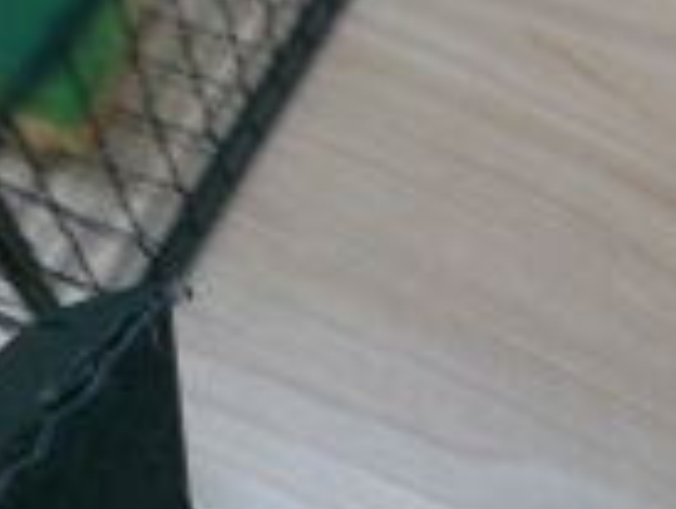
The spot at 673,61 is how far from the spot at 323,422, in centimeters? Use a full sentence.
In the real scene, the spot at 323,422 and the spot at 673,61 are separated by 11.4 cm, point to point.
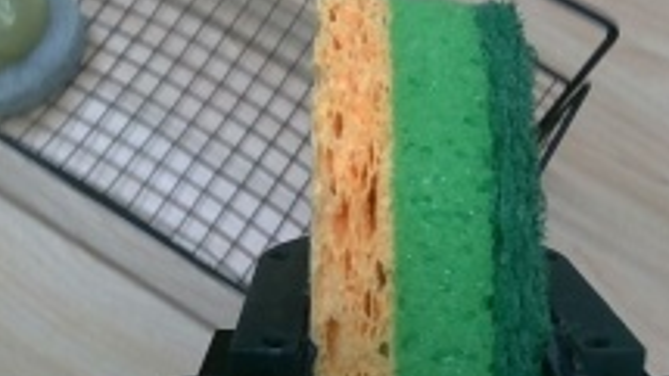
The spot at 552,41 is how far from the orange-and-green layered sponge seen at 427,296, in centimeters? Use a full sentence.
In the real scene, the orange-and-green layered sponge seen at 427,296 and the spot at 552,41 are separated by 32.2 cm, point to point.
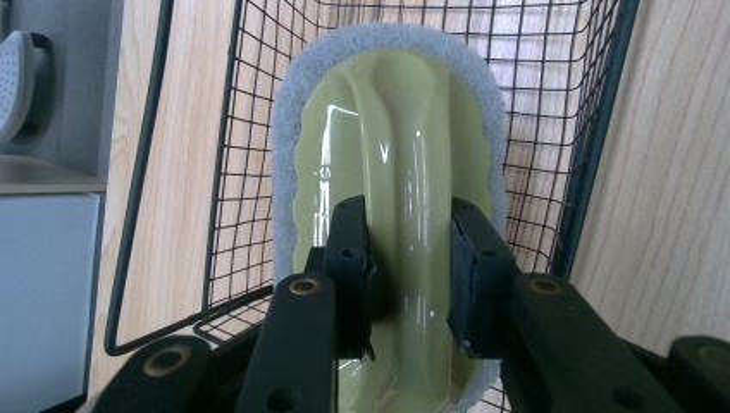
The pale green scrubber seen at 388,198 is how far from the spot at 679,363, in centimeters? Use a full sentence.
In the real scene, the spot at 679,363 and the pale green scrubber seen at 388,198 are separated by 5.9 cm, point to point.
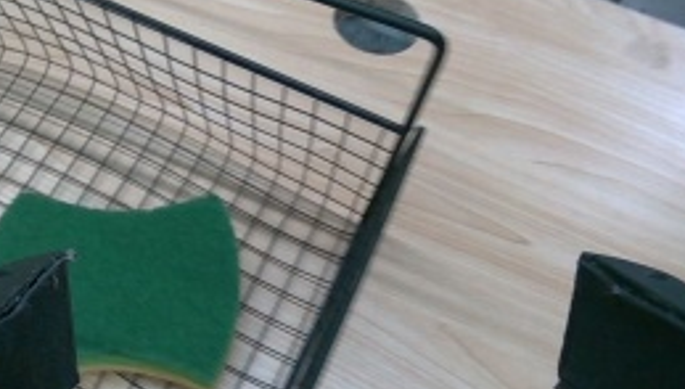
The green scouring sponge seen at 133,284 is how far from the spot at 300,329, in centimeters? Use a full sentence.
In the real scene, the spot at 300,329 and the green scouring sponge seen at 133,284 are separated by 7.2 cm, point to point.
